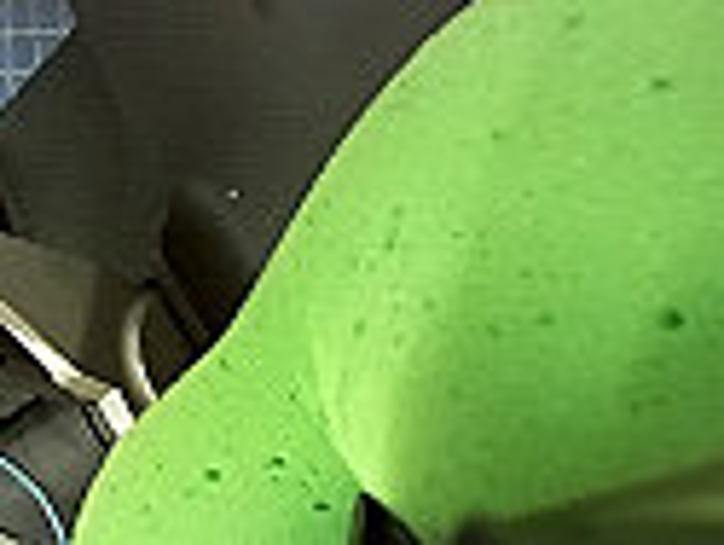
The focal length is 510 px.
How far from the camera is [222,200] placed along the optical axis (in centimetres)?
32.9

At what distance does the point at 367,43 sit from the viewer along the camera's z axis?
0.29 m

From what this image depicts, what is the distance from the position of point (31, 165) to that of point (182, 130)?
0.20 metres

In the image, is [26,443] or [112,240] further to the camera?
[112,240]

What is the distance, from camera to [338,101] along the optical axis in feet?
0.98

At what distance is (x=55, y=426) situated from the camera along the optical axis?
0.26m

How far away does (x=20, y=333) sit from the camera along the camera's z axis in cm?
23.2

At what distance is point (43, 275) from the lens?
250mm

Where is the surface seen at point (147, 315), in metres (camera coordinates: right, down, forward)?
(-0.122, 0.025, 0.278)

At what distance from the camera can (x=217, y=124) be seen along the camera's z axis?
1.067ft

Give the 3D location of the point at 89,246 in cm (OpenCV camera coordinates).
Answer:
(-22.7, -2.2, 40.3)

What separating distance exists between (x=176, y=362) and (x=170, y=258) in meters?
0.06

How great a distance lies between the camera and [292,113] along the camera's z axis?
308 millimetres

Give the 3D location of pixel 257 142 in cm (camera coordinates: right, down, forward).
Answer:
(-6.6, -8.3, 31.7)

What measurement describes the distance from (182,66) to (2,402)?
0.23m

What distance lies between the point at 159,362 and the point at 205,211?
0.358 feet

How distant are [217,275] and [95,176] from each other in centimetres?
17.2

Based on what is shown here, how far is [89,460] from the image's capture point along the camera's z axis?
0.26 meters

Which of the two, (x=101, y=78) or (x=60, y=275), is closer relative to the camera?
(x=60, y=275)

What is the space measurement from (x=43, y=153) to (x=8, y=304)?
252 millimetres
